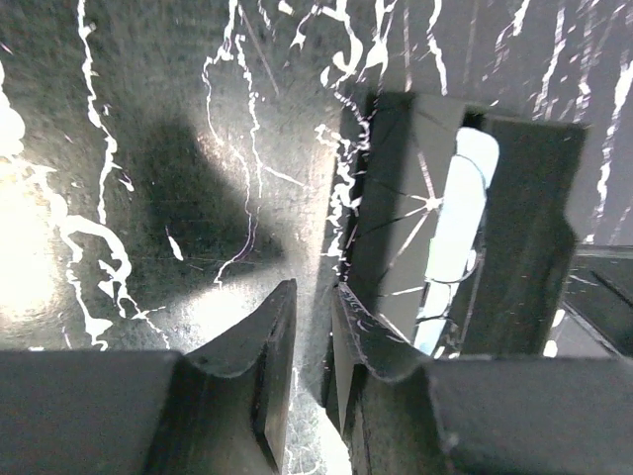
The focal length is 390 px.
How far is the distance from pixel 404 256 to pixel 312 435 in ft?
0.380

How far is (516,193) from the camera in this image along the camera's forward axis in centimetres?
19.1

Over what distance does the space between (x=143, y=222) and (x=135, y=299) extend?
1.17 inches

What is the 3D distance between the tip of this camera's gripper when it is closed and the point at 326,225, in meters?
0.032

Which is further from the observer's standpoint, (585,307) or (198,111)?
(585,307)

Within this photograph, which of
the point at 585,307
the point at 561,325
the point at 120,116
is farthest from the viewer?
the point at 561,325

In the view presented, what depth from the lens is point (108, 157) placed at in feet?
0.406

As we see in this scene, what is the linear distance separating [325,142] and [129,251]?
84mm

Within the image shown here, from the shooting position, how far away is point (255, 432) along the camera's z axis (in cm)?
6.2

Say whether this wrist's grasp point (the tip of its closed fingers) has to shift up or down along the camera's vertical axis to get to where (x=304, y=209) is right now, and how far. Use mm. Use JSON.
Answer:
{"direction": "up", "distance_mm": 32}

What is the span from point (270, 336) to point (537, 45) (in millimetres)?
194

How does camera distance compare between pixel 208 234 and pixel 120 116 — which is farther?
pixel 208 234

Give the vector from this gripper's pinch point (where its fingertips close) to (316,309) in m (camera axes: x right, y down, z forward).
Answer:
(0.001, 0.012, 0.030)

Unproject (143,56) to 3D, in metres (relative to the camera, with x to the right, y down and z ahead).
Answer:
(-0.054, -0.057, 0.119)

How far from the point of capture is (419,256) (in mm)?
157

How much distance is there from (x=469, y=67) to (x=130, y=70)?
0.141 m

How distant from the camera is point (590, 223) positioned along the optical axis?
25.7cm

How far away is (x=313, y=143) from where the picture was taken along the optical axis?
0.153 metres

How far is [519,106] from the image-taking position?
0.639ft

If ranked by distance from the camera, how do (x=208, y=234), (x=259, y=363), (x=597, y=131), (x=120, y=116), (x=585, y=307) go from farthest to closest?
(x=597, y=131), (x=585, y=307), (x=208, y=234), (x=120, y=116), (x=259, y=363)

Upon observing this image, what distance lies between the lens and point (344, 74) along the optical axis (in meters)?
0.149

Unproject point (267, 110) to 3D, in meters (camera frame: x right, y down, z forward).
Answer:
(-0.018, -0.048, 0.141)

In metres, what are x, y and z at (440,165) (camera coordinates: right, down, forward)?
(0.047, -0.029, 0.147)

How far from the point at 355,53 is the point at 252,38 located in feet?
0.134

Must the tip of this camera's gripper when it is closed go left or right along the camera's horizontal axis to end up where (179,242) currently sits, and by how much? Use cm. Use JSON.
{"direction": "left", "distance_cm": 4.9}

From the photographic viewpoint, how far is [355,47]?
148 millimetres

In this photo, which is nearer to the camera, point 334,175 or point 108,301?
point 108,301
